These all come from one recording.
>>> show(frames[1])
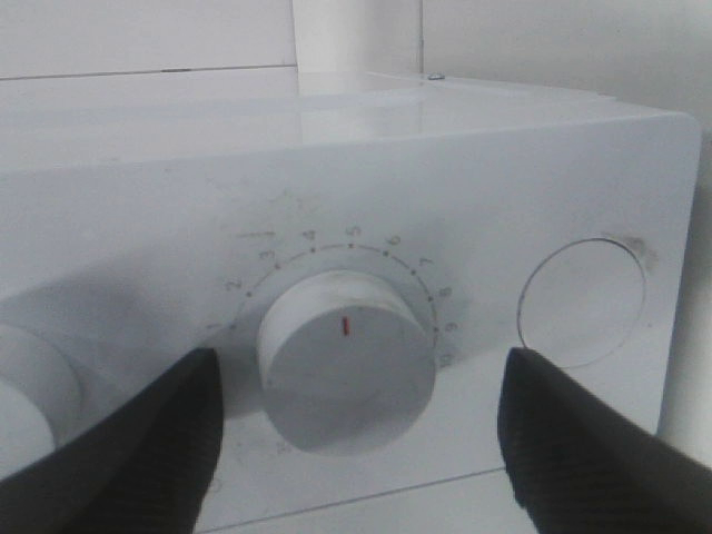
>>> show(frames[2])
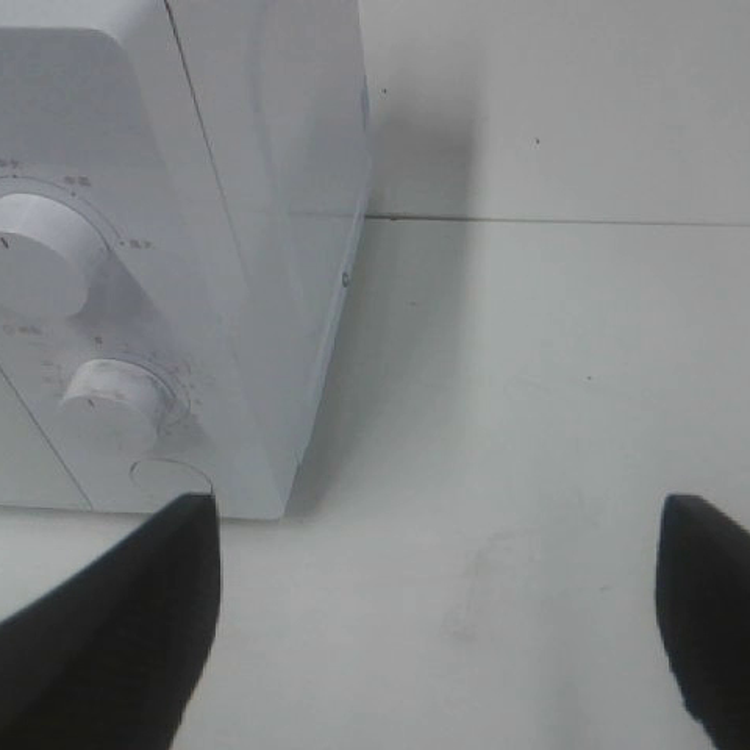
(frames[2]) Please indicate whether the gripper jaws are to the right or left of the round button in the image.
right

